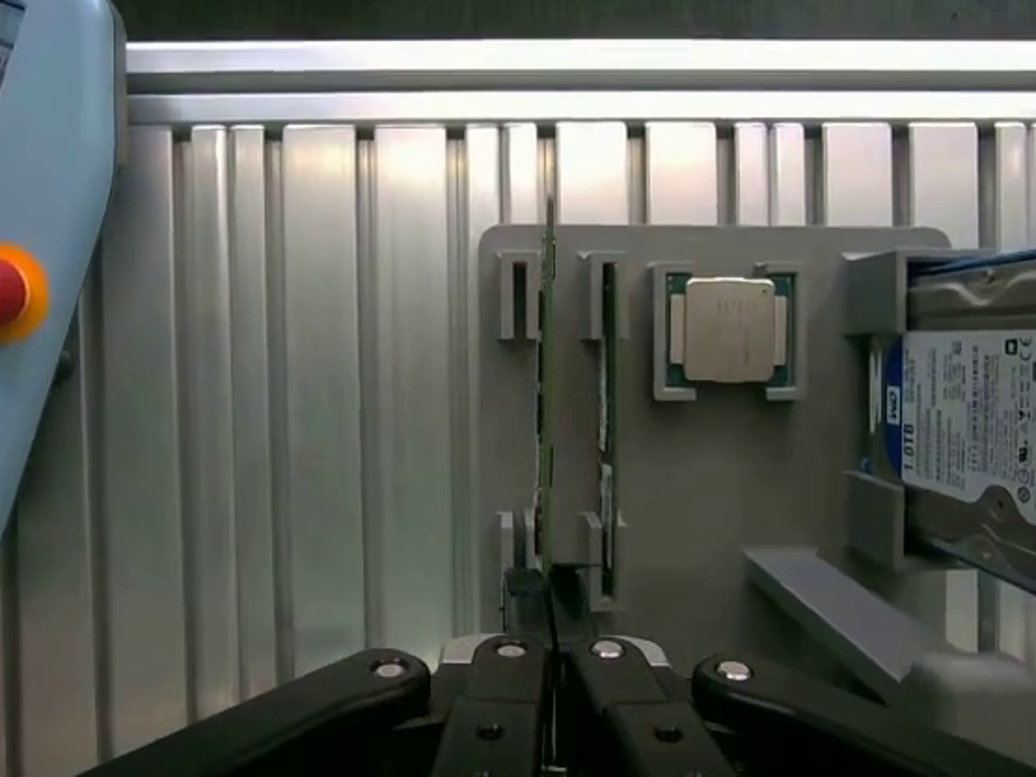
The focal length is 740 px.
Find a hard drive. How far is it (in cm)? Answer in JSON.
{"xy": [990, 433], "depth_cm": 23.8}
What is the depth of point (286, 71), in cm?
31.8
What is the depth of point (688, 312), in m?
0.304
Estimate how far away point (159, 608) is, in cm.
32.0
